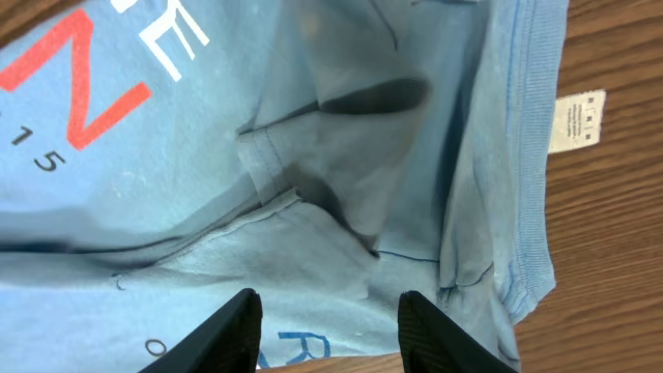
The spot at x=634, y=291 sits 19.7 centimetres from the camera.
The depth of the spot at x=367, y=179 is 16.9 centimetres.
Looking through the camera, the spot at x=44, y=330 is about 22.3 centimetres away.
From the lens, the spot at x=556, y=350 is about 21.9 centimetres away.
Depth comparison of the spot at x=634, y=331 and the spot at x=333, y=59: the farther is the spot at x=634, y=331.
In this image, the depth of the spot at x=372, y=267 is roughly 18.9 centimetres.
